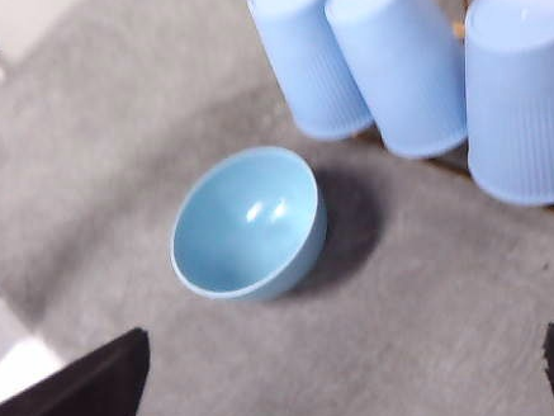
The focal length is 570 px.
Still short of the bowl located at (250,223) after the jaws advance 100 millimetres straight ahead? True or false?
true
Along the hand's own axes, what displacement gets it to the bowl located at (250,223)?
You'd move 78 millimetres left, 105 millimetres down and 316 millimetres forward.
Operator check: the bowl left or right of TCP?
Confirmed: left.
